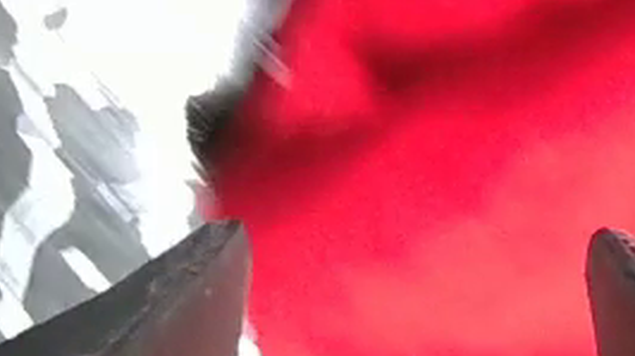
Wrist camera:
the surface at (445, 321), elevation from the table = 3.0 centimeters.
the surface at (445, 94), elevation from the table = 1.6 centimeters.
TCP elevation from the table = 7.4 centimeters.
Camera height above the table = 18.0 centimeters.
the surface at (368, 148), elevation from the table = 1.9 centimeters.
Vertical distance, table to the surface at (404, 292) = 2.8 centimeters.
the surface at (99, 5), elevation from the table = 0.0 centimeters.
